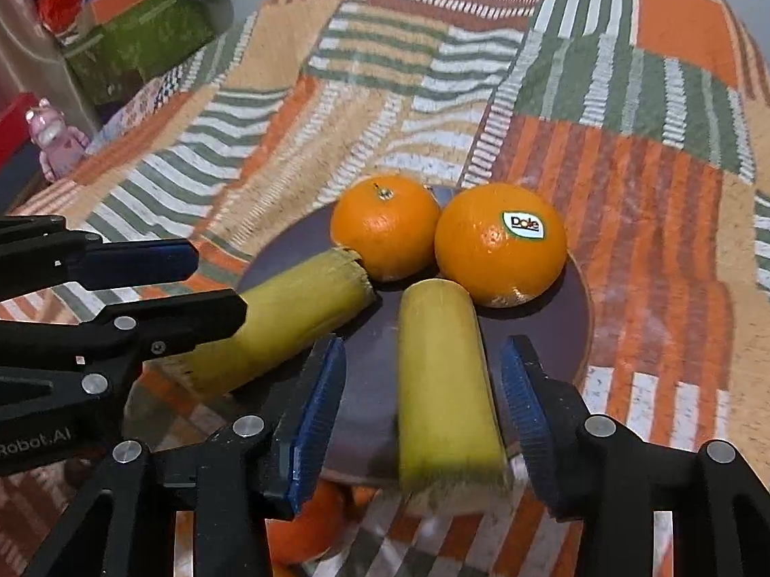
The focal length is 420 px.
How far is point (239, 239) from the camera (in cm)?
27.8
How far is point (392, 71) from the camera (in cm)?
36.3
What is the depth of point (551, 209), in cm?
20.3
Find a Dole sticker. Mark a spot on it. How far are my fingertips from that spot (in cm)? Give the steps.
Where the fingertips would meet: at (423, 361), depth ≈ 12.9 cm
Dole sticker: at (525, 222), depth ≈ 18.9 cm
Ahead = object depth - fingertip depth = 18.9 - 12.9 = 6.0 cm
Right of the fingertips ≈ 4.7 cm
Down from the fingertips ≈ -4.7 cm
Distance = √(ahead² + right² + down²) = √(6.0² + 4.7² + (-4.7)²) = 9.0 cm
